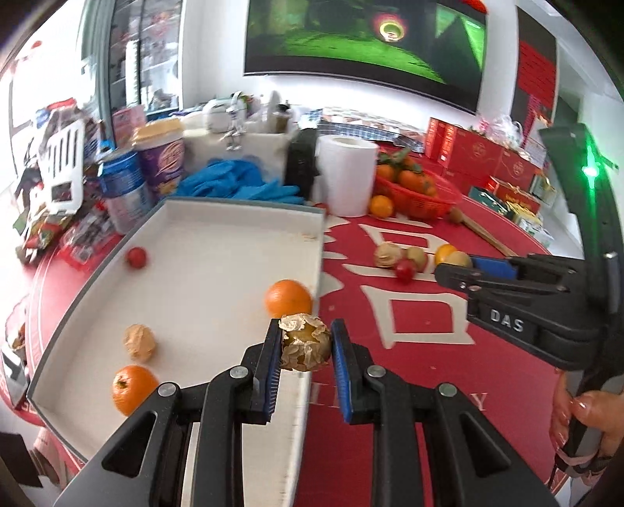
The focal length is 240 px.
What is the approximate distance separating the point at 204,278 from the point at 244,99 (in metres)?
1.862

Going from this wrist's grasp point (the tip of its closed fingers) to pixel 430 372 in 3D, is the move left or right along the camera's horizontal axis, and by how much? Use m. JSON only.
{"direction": "right", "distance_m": 0.096}

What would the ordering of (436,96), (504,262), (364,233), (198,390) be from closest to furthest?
(198,390)
(504,262)
(364,233)
(436,96)

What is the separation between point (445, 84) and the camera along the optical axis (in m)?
1.147

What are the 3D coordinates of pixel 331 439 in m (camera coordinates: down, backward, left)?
(0.107, -0.119, -0.016)

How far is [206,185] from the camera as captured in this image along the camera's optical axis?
10.88 inches

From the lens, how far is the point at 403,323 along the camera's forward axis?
0.621 feet

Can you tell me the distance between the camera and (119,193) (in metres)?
0.212

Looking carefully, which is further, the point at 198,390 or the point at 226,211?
the point at 226,211

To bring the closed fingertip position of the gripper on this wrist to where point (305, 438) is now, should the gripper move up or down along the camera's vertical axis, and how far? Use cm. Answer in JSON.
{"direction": "down", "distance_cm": 7.0}

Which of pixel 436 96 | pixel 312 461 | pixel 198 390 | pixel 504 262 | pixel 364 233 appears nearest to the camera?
pixel 198 390

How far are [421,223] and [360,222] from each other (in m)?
0.100

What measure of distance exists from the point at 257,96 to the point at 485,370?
1977 mm

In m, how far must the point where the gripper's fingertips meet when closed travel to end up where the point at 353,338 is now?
0.063

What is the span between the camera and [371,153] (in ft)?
0.868

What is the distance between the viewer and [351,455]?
0.111 m

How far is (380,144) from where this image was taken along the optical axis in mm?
1353

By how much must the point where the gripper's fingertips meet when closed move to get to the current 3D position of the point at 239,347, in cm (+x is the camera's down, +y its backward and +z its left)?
(2.4, -3.1, 4.8)

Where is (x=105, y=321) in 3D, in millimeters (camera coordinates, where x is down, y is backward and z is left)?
(50, -157, 182)

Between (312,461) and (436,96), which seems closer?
(312,461)

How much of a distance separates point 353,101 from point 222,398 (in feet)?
6.358

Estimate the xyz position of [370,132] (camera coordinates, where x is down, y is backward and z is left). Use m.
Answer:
(-0.858, -1.332, -0.411)

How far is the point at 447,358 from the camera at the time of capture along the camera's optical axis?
0.534ft

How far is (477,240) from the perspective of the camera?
1.012 feet

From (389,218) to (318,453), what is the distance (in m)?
0.298

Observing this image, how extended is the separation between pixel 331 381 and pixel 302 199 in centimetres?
23.4

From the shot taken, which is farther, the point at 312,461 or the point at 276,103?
the point at 276,103
